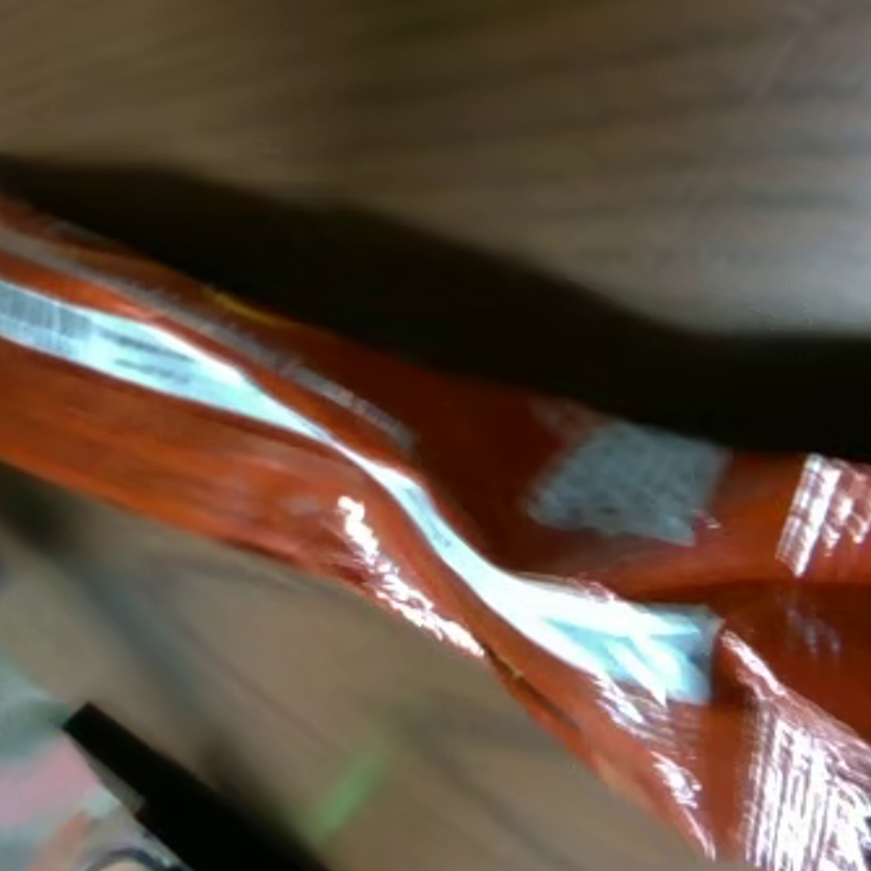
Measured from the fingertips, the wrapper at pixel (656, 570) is 3 centimetres away.
